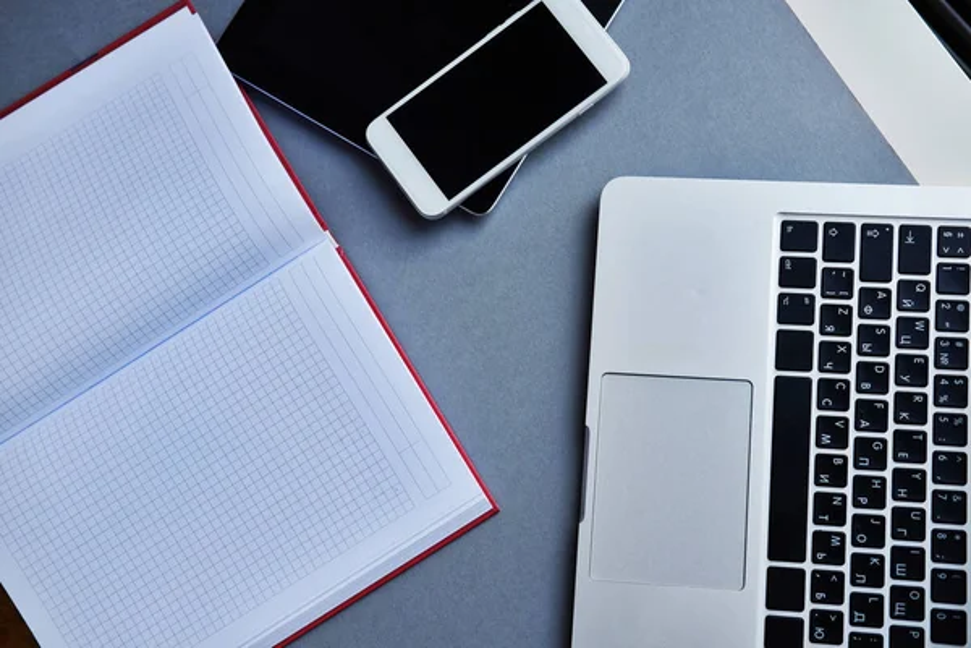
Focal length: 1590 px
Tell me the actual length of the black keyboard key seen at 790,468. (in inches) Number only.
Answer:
3.7
